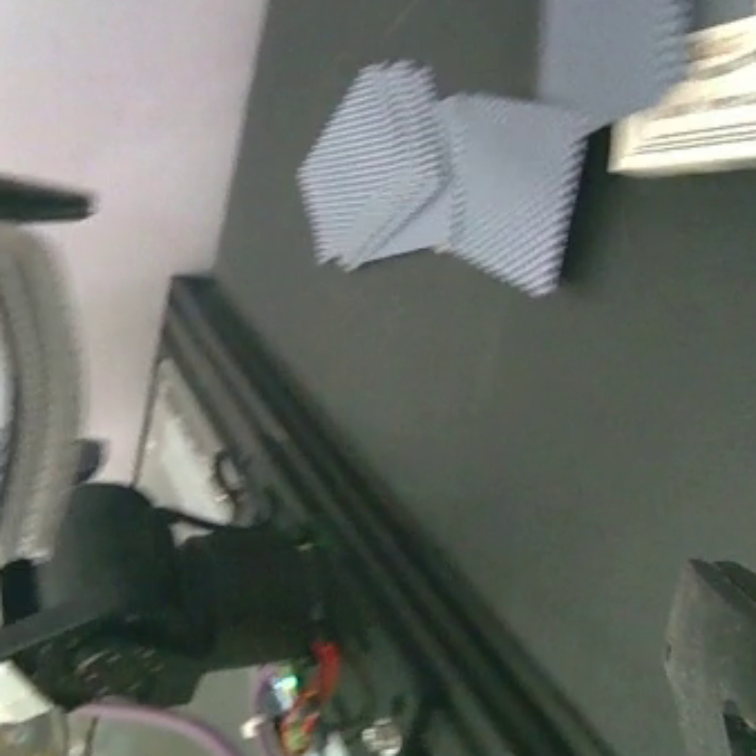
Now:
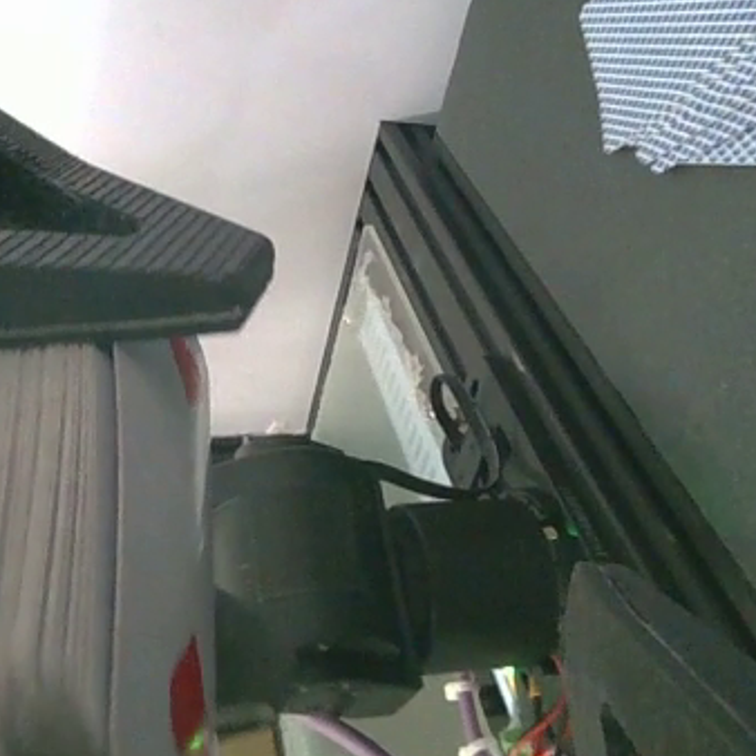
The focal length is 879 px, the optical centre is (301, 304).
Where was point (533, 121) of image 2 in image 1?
[276, 252]
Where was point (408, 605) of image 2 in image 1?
[193, 600]
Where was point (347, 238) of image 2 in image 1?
[148, 375]
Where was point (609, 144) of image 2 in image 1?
[322, 258]
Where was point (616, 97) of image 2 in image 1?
[323, 227]
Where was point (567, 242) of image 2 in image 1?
[303, 334]
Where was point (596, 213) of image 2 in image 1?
[319, 308]
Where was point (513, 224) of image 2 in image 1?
[268, 330]
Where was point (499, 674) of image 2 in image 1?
[281, 689]
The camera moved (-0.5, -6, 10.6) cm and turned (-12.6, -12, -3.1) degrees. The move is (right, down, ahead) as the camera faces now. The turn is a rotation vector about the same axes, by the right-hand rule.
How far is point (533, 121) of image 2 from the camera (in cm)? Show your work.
Match in image 1: (276, 252)
Lens distortion: small
Corrected for the turn = (276, 252) rotated by (12.6, 12, 3.1) degrees = (474, 53)
Shift in y = 53 − 121 = -68 px
Pixels from centre = 53 − 304 = -251 px
Depth = (focal length × move down − pixels from centre × move ahead) ÷ shift = (879 × (-6) − (-251) × 10.6) ÷ (-68) = (-5274 − (-2660.6)) ÷ (-68) = -2613.4 ÷ (-68) = 38.4 cm
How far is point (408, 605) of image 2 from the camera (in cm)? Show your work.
Match in image 1: (193, 600)
Lens distortion: small
Corrected for the turn = (193, 600) rotated by (12.6, 12, 3.1) degrees = (369, 394)
Shift in y = 394 − 605 = -211 px
Pixels from centre = 394 − 304 = 90 px
Depth = (focal length × move down − pixels from centre × move ahead) ÷ shift = (879 × (-6) − 90 × 10.6) ÷ (-211) = (-5274 − 954) ÷ (-211) = -6228 ÷ (-211) = 29.5 cm
